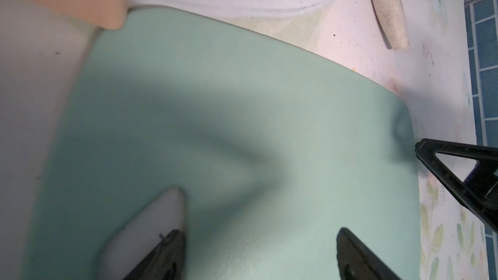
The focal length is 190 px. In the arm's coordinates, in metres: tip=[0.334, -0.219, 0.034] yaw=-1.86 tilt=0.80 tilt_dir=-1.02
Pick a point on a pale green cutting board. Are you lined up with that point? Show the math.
Pale green cutting board: pixel (204, 108)
Where the gripper would land, going straight down: (241, 213)
Gap right in the picture ~ -0.022 m
Gap up in the picture ~ 0.057 m
Picture right, in the arm's axes = (cos(yaw), sin(yaw)) = (cos(-1.86), sin(-1.86)) = (-0.285, -0.958)
Picture up, in the arm's axes = (-sin(yaw), cos(yaw)) = (0.958, -0.285)
Move = gap right * picture right + gap up * picture up = -0.022 * (-0.285, -0.958) + 0.057 * (0.958, -0.285) = (0.061, 0.005) m
New position = tip + move = (0.334, -0.219) + (0.061, 0.005) = (0.395, -0.214) m
Distance to move = sqrt(0.061**2 + 0.005**2) = 0.061 m
Lined up (within 0.02 m)? 0.061 >= 0.02, so no
